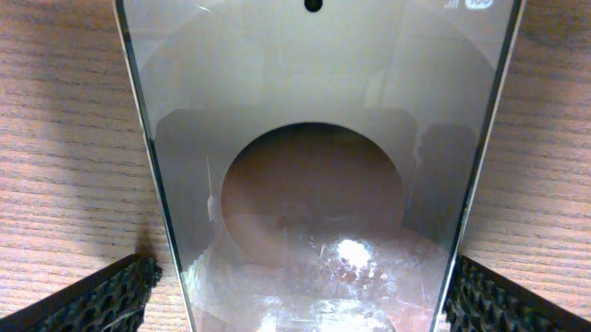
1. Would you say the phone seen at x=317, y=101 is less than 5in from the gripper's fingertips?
Yes
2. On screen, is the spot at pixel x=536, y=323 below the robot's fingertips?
Yes
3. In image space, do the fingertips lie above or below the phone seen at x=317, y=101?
Below
